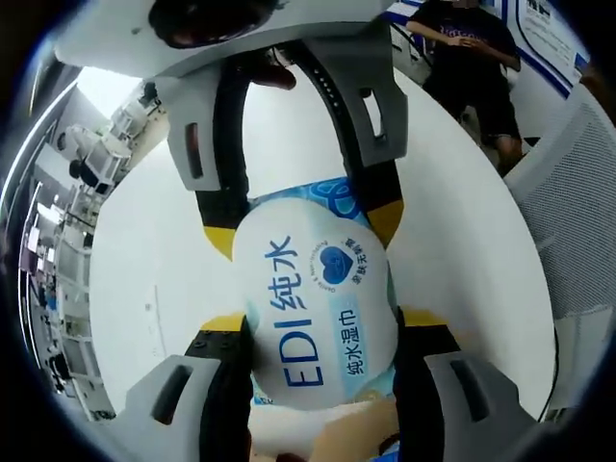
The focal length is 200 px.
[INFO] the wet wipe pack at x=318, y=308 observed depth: 8.3 centimetres
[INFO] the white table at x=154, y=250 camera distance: 28.3 centimetres
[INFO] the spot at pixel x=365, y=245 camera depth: 9.1 centimetres
